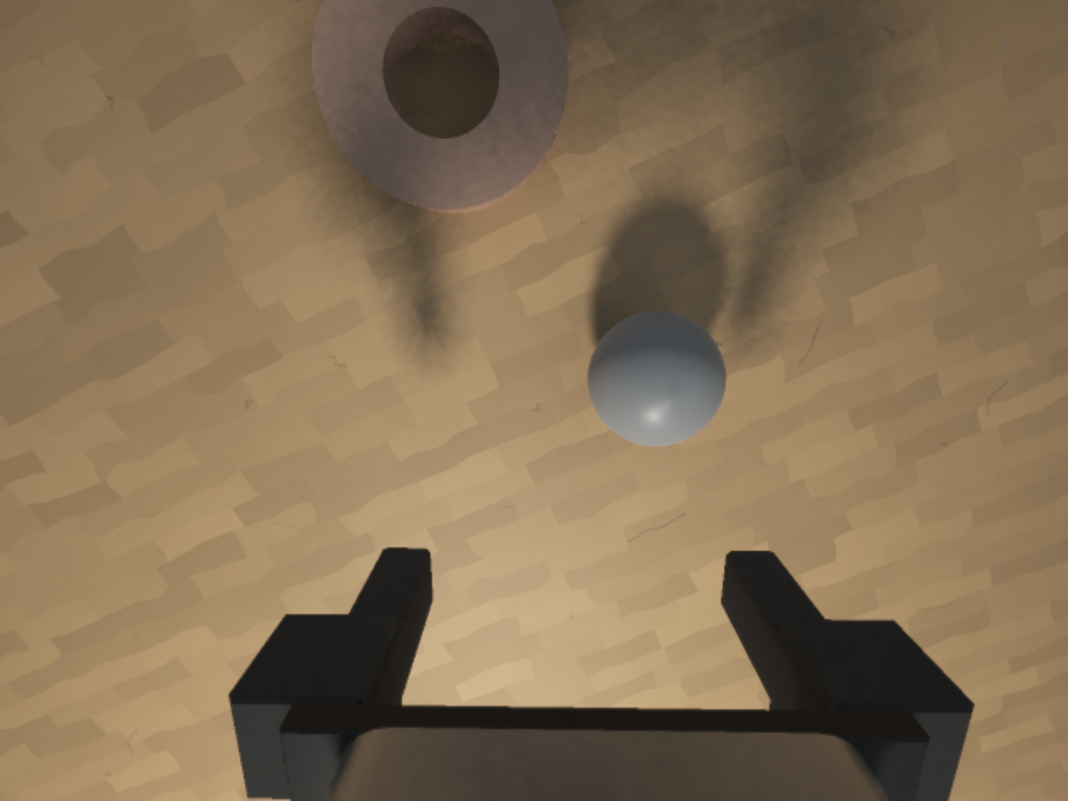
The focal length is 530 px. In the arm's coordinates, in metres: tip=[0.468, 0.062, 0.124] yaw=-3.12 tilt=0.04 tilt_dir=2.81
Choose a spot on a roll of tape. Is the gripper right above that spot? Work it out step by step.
Roll of tape: pixel (409, 159)
Going straight down, the gripper lands at: (561, 486)
Offset right in the picture ≈ -0.048 m
Offset up in the picture ≈ 0.111 m
Picture right, in the arm's axes = (cos(yaw), sin(yaw)) = (cos(-3.12), sin(-3.12)) = (-1.000, -0.022)
Picture up, in the arm's axes = (-sin(yaw), cos(yaw)) = (0.022, -1.000)
Move = offset right × picture right + offset up × picture up = -0.048 × (-1.000, -0.022) + 0.111 × (0.022, -1.000) = (0.050, -0.110) m
New position = tip + move = (0.468, 0.062) + (0.050, -0.110) = (0.518, -0.048) m
Distance to move = √(0.050² + (-0.110)²) = 0.121 m
Lined up (within 0.02 m)? 0.121 ≥ 0.02, so no
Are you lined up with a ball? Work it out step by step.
Ball: pixel (656, 379)
Going straight down, the gripper lands at: (561, 486)
Offset right in the picture ≈ 0.022 m
Offset up in the picture ≈ 0.052 m
Picture right, in the arm's axes = (cos(yaw), sin(yaw)) = (cos(-3.12), sin(-3.12)) = (-1.000, -0.022)
Picture up, in the arm's axes = (-sin(yaw), cos(yaw)) = (0.022, -1.000)
Move = offset right × picture right + offset up × picture up = 0.022 × (-1.000, -0.022) + 0.052 × (0.022, -1.000) = (-0.021, -0.052) m
New position = tip + move = (0.468, 0.062) + (-0.021, -0.052) = (0.447, 0.010) m
Distance to move = √((-0.021)² + (-0.052)²) = 0.056 m
Lined up (within 0.02 m)? 0.056 ≥ 0.02, so no
